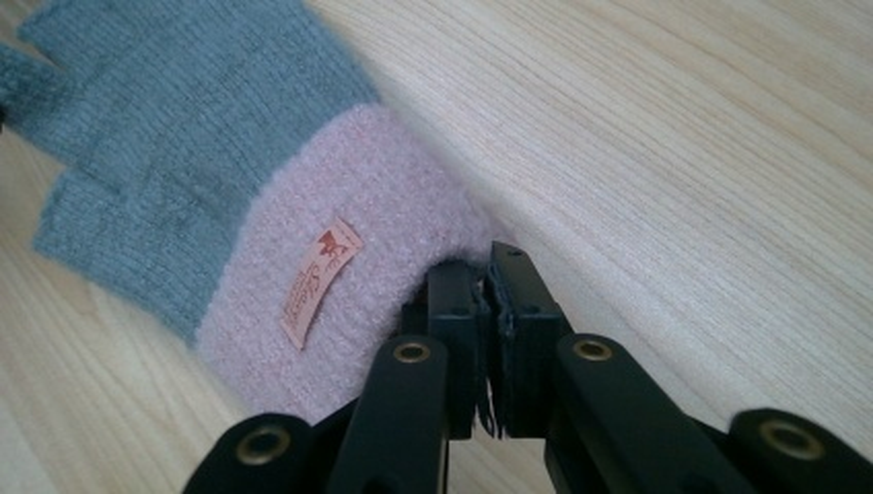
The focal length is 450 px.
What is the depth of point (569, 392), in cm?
6.4
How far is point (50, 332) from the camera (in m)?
0.16
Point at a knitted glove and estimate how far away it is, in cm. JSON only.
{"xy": [204, 110], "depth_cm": 15.6}
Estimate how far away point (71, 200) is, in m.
0.14
